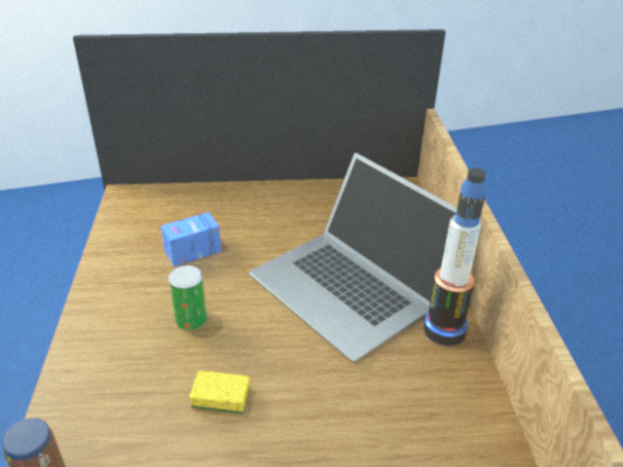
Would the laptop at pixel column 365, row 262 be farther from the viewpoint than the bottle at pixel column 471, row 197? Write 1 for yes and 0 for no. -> 1
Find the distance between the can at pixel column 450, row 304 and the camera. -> 118.2 centimetres
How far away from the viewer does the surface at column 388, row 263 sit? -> 138.6 centimetres
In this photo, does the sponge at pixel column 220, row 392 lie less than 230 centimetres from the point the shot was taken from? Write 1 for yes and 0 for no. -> 1
